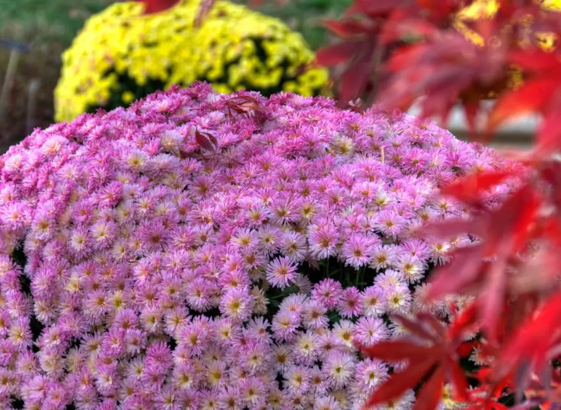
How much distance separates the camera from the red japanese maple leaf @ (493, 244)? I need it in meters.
The red japanese maple leaf @ (493, 244) sits about 0.502 m away.
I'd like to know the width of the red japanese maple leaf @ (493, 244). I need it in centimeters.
My estimate is 8.0 cm.
